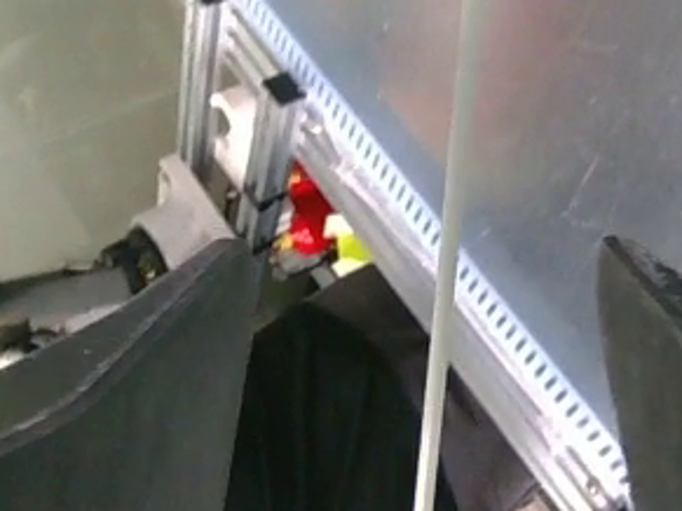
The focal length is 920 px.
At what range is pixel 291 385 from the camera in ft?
3.407

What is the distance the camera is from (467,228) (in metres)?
0.649

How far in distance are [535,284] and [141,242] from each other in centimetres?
52.9

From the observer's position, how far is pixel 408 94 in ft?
2.078

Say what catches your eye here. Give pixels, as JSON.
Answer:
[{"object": "rod", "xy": [474, 43]}]

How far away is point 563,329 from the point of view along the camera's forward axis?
1.985 feet

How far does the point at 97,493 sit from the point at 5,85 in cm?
160.8

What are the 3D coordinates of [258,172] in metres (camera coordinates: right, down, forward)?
(-0.075, -0.078, 0.862)

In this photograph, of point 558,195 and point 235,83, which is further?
point 235,83

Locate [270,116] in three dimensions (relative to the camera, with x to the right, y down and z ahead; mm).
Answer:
(-59, -119, 782)

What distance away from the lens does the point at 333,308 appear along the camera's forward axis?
1103mm

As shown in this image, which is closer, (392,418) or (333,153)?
(333,153)

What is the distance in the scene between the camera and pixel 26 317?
3.328 feet

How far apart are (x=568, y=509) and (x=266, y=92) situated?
408 mm

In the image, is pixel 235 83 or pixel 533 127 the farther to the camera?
pixel 235 83

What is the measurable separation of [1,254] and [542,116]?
152.3 cm

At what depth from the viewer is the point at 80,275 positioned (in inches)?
40.11

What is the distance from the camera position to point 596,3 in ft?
1.468
